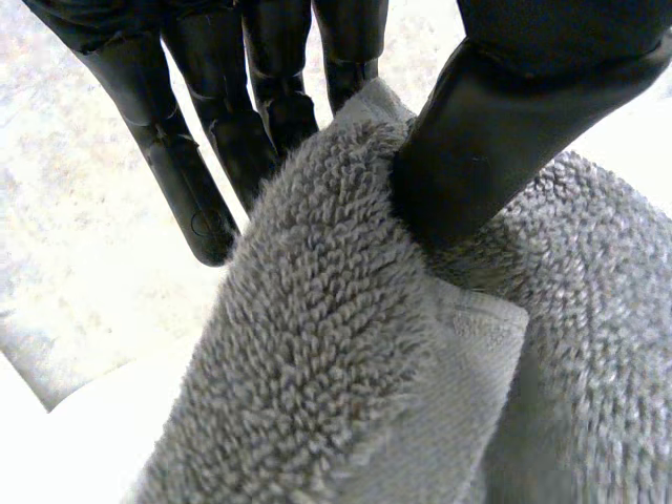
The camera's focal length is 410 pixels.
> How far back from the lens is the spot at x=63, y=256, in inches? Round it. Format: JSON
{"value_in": 21}
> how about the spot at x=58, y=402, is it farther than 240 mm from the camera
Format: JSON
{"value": true}
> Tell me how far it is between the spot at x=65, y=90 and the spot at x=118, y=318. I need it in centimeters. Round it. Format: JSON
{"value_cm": 30}
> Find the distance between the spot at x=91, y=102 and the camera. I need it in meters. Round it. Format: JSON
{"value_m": 0.50}
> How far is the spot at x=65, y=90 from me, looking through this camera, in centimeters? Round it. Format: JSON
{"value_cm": 49}
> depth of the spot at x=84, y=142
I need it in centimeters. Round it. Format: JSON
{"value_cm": 51}
